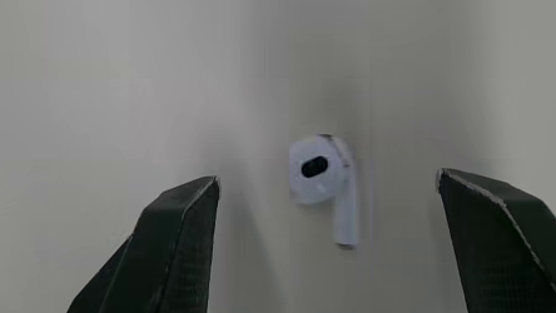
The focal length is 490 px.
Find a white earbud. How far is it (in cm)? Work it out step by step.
Location: (321, 160)
Endpoints: (294, 192), (357, 189)
Size in the image = sqrt((357 - 294)**2 + (192 - 189)**2) = 63 px
Physical size ~ 1.5 cm
Distance = focal length * physical size / size in the image = 490 * 1.5 / 63 = 11.7 cm
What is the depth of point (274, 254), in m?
0.12
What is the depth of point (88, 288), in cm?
6.7
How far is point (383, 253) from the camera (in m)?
0.12
